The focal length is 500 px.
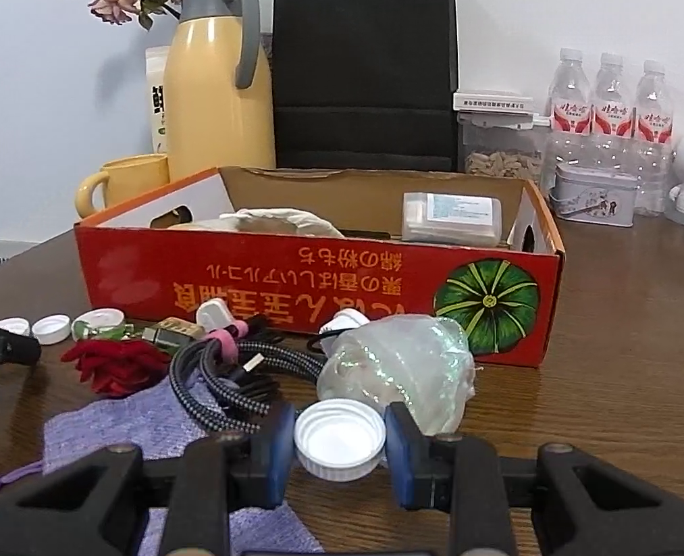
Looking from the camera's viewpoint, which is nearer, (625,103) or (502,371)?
(502,371)

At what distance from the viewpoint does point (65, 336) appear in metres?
0.321

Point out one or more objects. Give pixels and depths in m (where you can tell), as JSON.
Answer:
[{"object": "red cardboard box", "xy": [318, 282], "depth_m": 0.293}, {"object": "braided cable", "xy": [229, 372]}, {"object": "crumpled clear bag", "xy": [400, 365]}, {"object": "purple pouch", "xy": [121, 430], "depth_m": 0.218}]

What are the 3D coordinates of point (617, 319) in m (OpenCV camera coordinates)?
(0.207, 0.030, 0.336)

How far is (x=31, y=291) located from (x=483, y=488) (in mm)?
461

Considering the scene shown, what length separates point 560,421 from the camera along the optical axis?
0.233 m

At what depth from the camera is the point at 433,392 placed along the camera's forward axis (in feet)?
0.628

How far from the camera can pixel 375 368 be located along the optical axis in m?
0.197

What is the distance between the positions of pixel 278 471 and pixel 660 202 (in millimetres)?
733

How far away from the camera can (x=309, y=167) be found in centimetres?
70.1

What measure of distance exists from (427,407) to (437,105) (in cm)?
51.2

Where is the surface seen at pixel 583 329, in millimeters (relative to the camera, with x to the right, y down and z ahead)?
(170, 35, 323)

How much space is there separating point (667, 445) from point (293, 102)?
62.4 centimetres

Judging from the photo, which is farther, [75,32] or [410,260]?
[75,32]

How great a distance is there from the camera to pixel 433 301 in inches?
10.95

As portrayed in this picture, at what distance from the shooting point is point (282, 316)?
31.0 centimetres

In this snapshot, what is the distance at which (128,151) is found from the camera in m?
0.919

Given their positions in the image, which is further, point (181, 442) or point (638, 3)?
point (638, 3)
